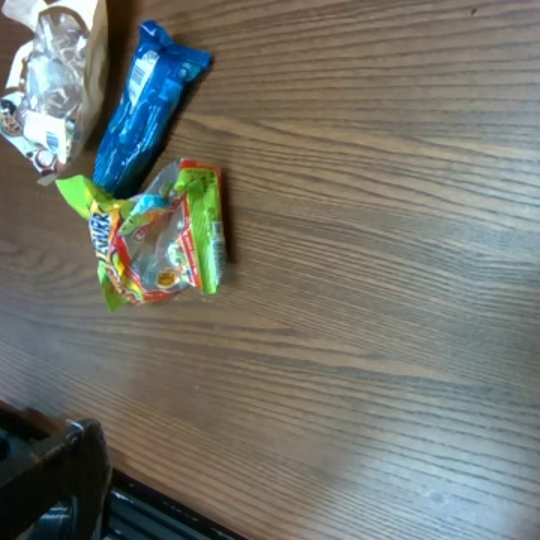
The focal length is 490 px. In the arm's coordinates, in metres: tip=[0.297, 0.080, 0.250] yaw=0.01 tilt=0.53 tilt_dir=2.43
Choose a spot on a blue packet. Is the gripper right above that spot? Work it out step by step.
Blue packet: at (170, 65)
Spot straight below the gripper: (495, 288)
Gap right in the picture ~ -0.256 m
Gap up in the picture ~ 0.173 m
Picture right, in the arm's axes = (cos(yaw), sin(yaw)) = (cos(0.01), sin(0.01)) = (1.000, 0.010)
Picture up, in the arm's axes = (-sin(yaw), cos(yaw)) = (-0.010, 1.000)
Move = gap right * picture right + gap up * picture up = -0.256 * (1.000, 0.010) + 0.173 * (-0.010, 1.000) = (-0.258, 0.170) m
Goal = tip + move = (0.297, 0.080) + (-0.258, 0.170) = (0.039, 0.250) m
Distance to move = sqrt((-0.258)**2 + 0.170**2) = 0.309 m
Lined up (within 0.02 m)? 0.309 >= 0.02, so no
